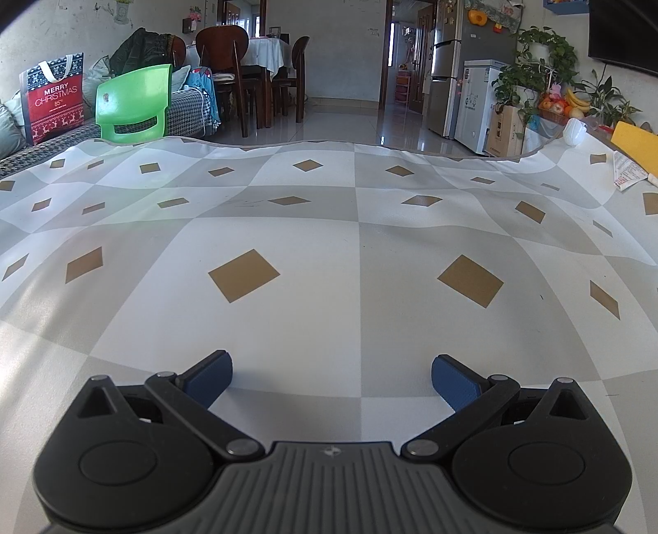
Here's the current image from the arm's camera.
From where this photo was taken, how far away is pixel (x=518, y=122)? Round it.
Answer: 135 cm
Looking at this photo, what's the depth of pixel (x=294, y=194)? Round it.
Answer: 41 cm
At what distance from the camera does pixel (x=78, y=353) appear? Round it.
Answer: 14 cm
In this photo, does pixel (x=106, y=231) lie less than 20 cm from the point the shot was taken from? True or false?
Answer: False
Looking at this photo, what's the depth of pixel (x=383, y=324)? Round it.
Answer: 18 cm
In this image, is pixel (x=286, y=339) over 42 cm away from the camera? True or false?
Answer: False
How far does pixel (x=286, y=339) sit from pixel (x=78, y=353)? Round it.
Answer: 14 cm
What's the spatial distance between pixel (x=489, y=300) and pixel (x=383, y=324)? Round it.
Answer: 8 cm
